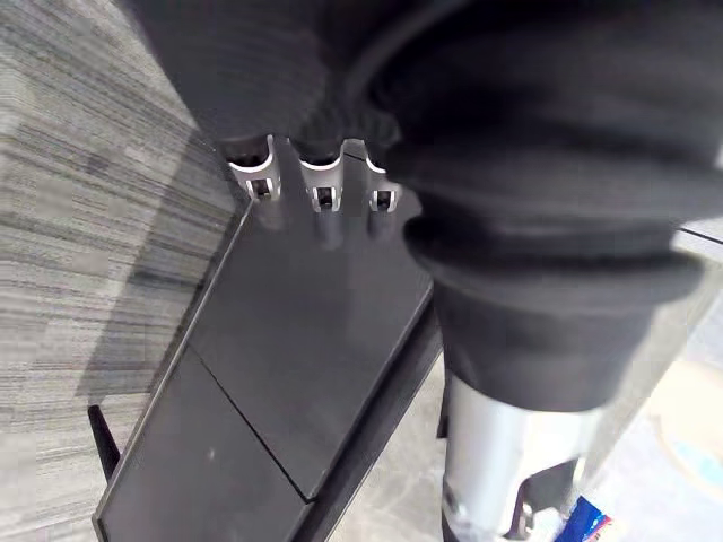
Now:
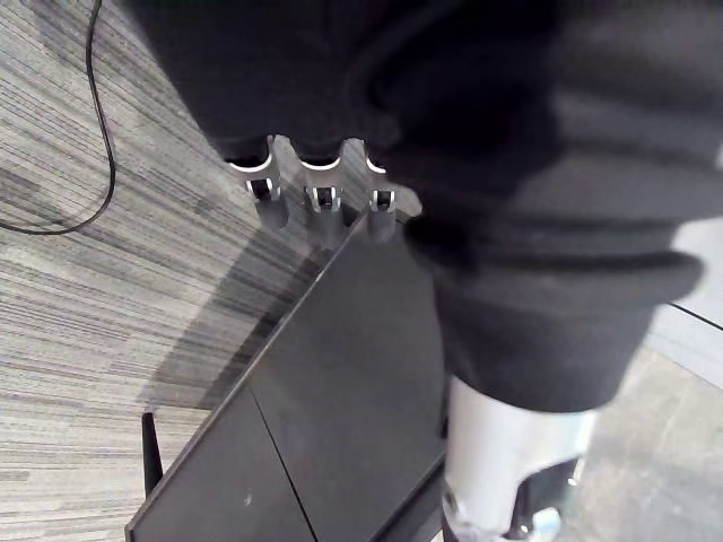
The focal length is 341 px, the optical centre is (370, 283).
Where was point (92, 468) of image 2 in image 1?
[45, 473]
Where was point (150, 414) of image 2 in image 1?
[96, 407]
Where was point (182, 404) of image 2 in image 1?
[131, 391]
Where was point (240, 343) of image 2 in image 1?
[179, 317]
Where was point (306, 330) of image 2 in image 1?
[240, 277]
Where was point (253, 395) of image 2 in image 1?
[197, 355]
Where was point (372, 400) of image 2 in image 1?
[315, 326]
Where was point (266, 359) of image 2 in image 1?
[203, 317]
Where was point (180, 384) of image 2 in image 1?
[122, 369]
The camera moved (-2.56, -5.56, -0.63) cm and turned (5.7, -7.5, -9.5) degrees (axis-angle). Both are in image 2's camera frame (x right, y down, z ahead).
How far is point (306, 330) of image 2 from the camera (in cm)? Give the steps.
In image 1: (240, 277)
Lens distortion: small
With the camera's turn undone = (240, 277) rotated by (-5.7, 7.5, 9.5) degrees = (289, 293)
Shift in y = 293 - 330 = -37 px
Pixels from centre = 293 - 283 = 10 px
Depth = (focal length * move down - pixels from centre * move ahead) / shift = (341 * (-5.56) - 10 * (-0.63)) / (-37) = (-1895.96 - (-6.3)) / (-37) = -1889.66 / (-37) = 51.1 cm
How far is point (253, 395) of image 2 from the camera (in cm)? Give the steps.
In image 1: (197, 355)
Lens distortion: small
With the camera's turn undone = (197, 355) rotated by (-5.7, 7.5, 9.5) degrees = (235, 361)
Shift in y = 361 - 395 = -34 px
Pixels from centre = 361 - 283 = 78 px
Depth = (focal length * move down - pixels from centre * move ahead) / shift = (341 * (-5.56) - 78 * (-0.63)) / (-34) = (-1895.96 - (-49.14)) / (-34) = -1846.82 / (-34) = 54.3 cm
